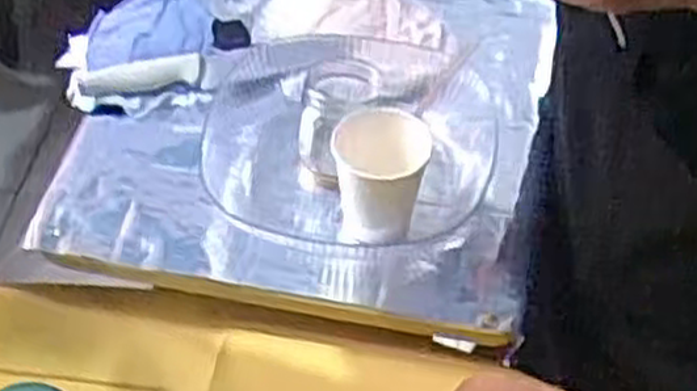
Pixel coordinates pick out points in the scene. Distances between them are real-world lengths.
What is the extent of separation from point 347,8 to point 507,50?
16.3 centimetres

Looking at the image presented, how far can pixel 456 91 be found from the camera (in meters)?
0.874

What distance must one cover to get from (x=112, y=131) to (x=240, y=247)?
178 mm

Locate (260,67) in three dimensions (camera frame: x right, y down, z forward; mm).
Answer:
(-78, -113, 898)

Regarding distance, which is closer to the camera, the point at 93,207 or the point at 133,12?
the point at 93,207

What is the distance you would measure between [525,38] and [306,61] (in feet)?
0.739

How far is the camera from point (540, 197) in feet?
2.794

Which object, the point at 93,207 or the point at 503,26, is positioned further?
the point at 503,26

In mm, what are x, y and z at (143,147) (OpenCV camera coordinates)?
(-177, -41, 868)

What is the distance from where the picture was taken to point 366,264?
0.761 m

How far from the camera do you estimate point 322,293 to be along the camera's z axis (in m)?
0.762

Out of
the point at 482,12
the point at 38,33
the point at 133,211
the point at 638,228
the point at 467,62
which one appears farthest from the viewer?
the point at 38,33

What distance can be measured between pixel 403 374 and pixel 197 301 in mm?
170

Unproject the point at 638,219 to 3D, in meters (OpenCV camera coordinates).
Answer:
(0.206, 0.017, 0.715)

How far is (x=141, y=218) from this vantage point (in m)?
0.807

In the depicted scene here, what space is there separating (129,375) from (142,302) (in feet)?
0.222

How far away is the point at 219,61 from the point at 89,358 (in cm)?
30.0

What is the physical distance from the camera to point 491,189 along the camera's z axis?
84.3 cm

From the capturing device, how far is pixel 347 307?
758 mm

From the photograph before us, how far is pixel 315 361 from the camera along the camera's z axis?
77.1cm

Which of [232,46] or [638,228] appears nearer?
[638,228]

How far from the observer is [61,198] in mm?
814

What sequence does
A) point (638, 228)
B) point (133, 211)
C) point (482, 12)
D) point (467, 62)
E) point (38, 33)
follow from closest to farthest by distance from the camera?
point (638, 228)
point (133, 211)
point (467, 62)
point (482, 12)
point (38, 33)
